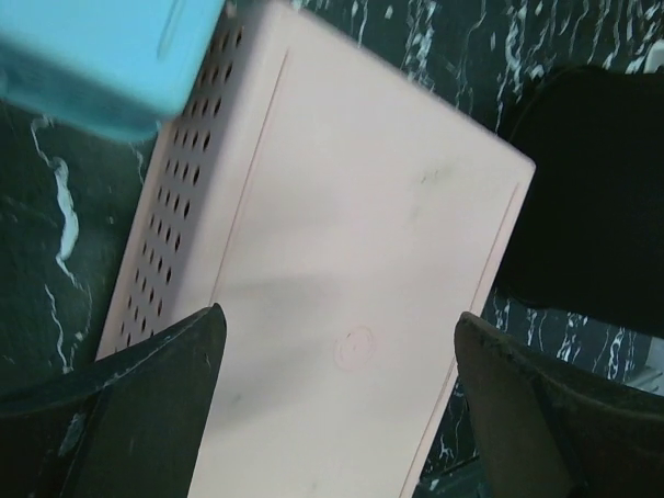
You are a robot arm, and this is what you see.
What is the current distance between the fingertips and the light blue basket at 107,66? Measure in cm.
11.2 centimetres

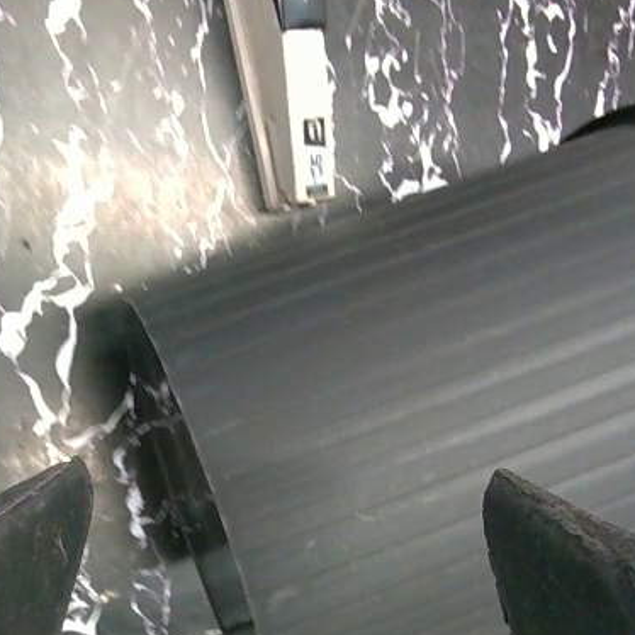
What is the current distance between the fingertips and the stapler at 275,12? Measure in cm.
25.8 centimetres

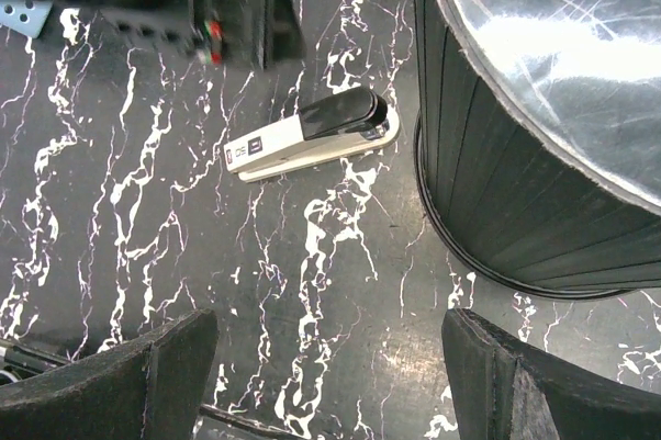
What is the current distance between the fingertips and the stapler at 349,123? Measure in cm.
21.1 centimetres

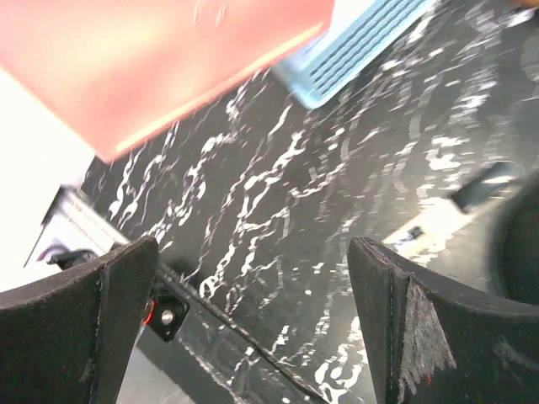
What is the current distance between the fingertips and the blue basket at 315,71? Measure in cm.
32.9 centimetres

